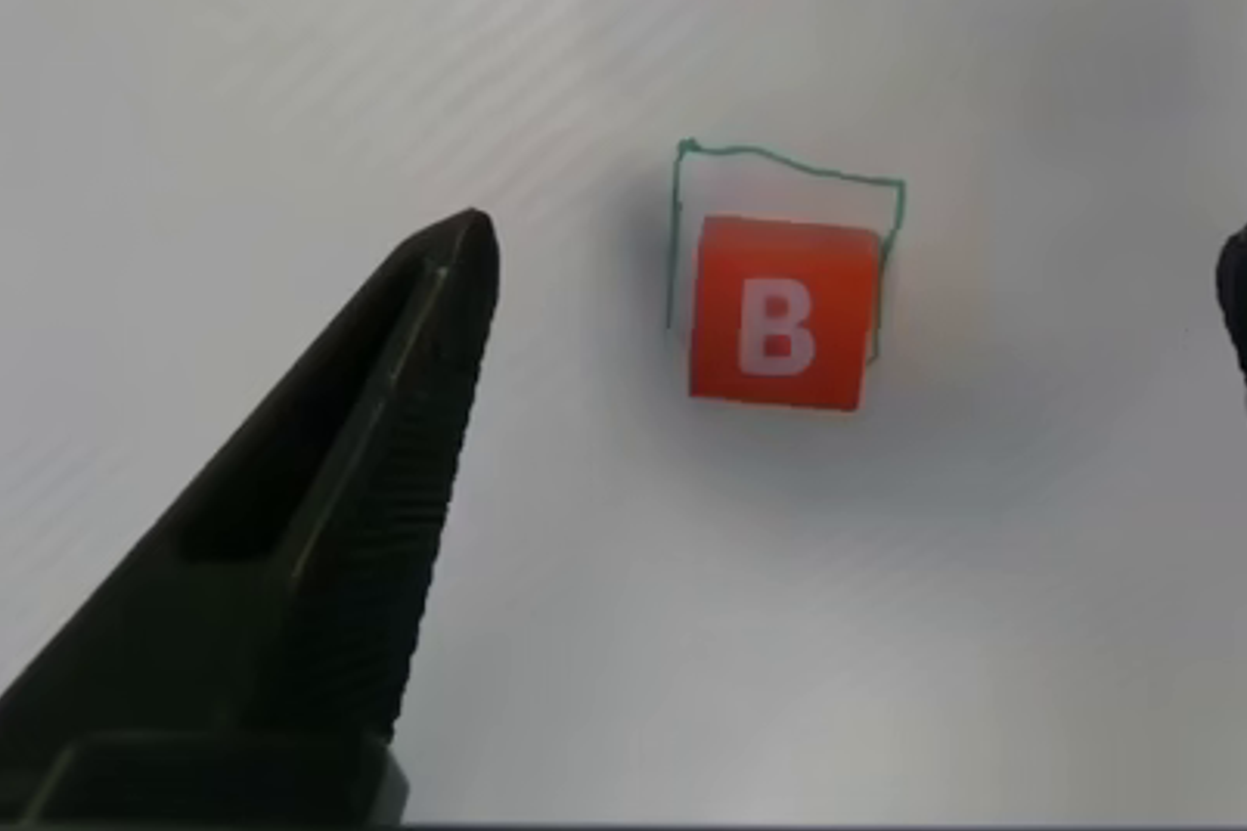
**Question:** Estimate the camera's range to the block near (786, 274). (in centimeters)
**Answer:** about 16.7 cm

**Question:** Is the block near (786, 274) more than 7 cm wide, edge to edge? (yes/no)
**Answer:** no

